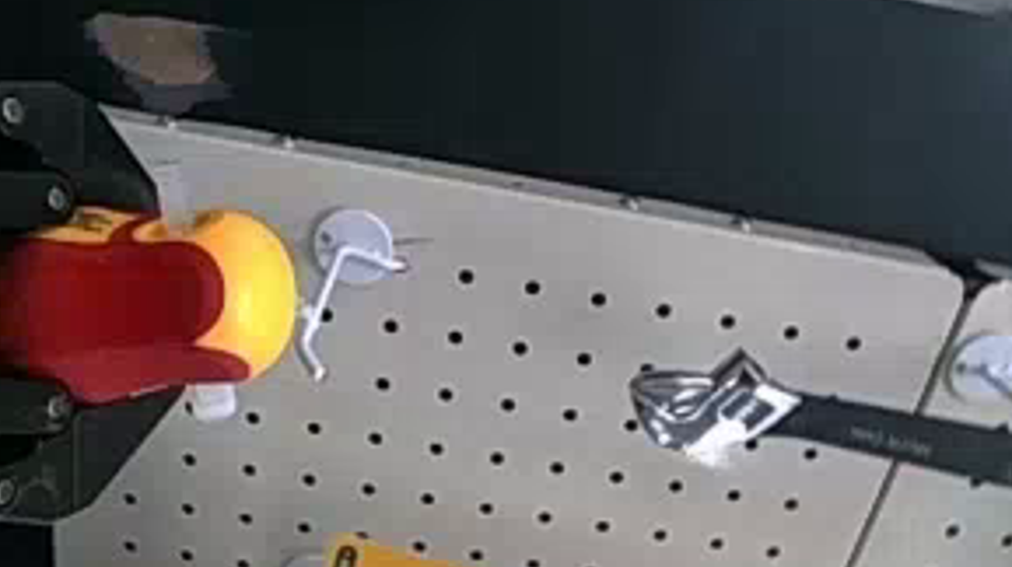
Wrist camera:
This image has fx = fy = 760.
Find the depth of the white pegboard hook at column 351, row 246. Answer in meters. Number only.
0.316
